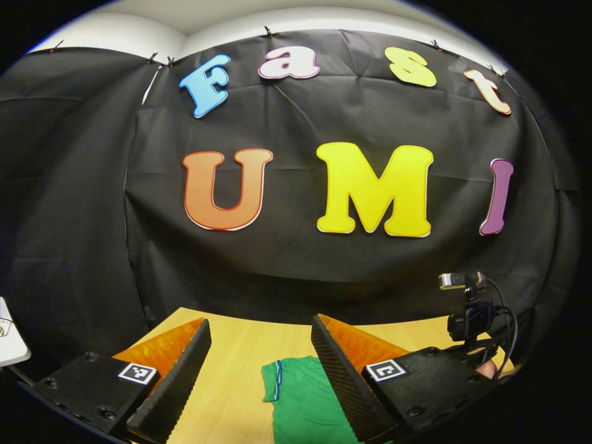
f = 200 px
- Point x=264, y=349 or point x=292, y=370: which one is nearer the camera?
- Point x=292, y=370
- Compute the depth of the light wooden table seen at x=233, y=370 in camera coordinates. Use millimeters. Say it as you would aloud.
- Three hundred one millimetres
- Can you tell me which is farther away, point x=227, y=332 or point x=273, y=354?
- Point x=227, y=332
